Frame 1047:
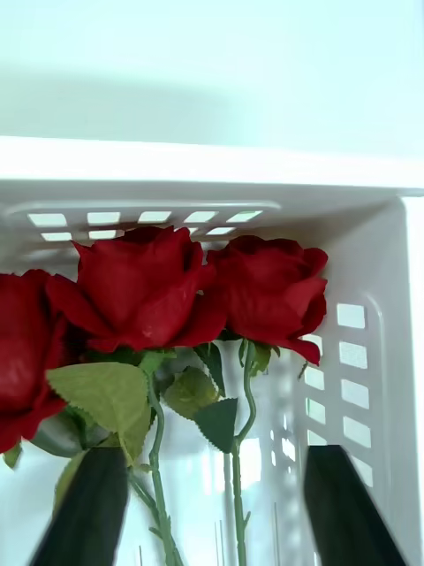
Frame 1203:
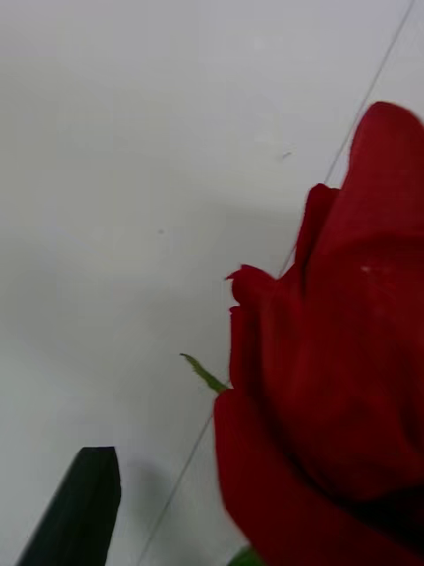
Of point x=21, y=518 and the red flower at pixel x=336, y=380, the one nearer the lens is the red flower at pixel x=336, y=380.
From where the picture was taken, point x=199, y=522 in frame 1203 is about 112 millimeters away.
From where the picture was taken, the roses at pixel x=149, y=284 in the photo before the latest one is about 164 millimeters away.
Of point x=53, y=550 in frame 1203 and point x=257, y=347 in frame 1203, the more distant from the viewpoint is point x=257, y=347 in frame 1203.
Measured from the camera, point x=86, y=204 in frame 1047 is 145 millimeters away.
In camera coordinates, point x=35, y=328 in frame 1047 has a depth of 159 millimeters.
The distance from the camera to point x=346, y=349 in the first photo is 223 millimeters.
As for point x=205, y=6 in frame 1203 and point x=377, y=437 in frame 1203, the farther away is point x=205, y=6 in frame 1203.
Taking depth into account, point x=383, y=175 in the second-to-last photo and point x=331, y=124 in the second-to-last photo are 157 millimeters apart.
